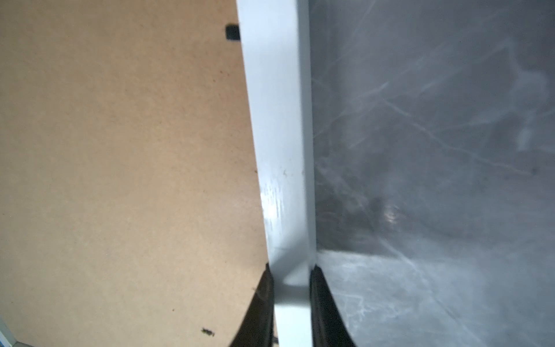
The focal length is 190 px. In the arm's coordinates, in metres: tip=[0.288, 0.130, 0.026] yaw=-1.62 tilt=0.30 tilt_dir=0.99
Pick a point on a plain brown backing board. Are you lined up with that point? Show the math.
Plain brown backing board: at (133, 258)
Going straight down, the gripper lands at: (294, 257)
Offset right in the image: about -0.108 m
Offset up in the image: about -0.016 m
Image right, in the arm's axes = (cos(yaw), sin(yaw)) = (cos(-1.62), sin(-1.62)) = (-0.049, -0.999)
Image up, in the arm's axes = (-sin(yaw), cos(yaw)) = (0.999, -0.049)
Move = offset right * image right + offset up * image up = -0.108 * (-0.049, -0.999) + (-0.016) * (0.999, -0.049) = (-0.011, 0.109) m
Target = tip + move = (0.288, 0.130) + (-0.011, 0.109) = (0.277, 0.239) m
Length of the move = sqrt((-0.011)^2 + 0.109^2) = 0.110 m
Lined up (within 0.02 m)? 0.110 >= 0.02, so no
